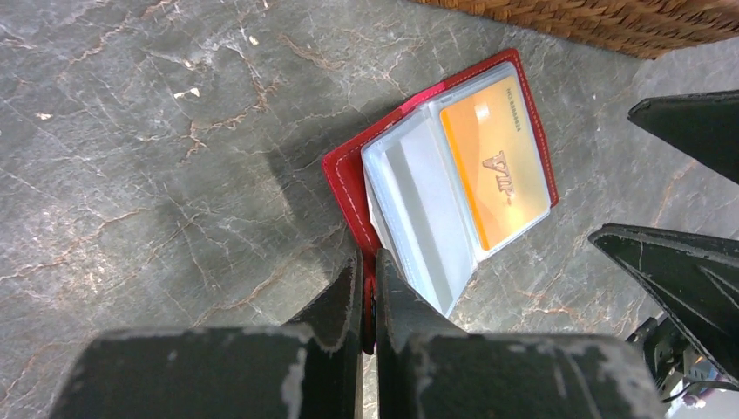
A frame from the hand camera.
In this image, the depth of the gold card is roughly 20.1 centimeters.
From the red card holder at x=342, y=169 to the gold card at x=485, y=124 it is 9.9 centimeters.
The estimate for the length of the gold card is 8.4 centimeters.
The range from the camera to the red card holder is 14.0 centimeters.
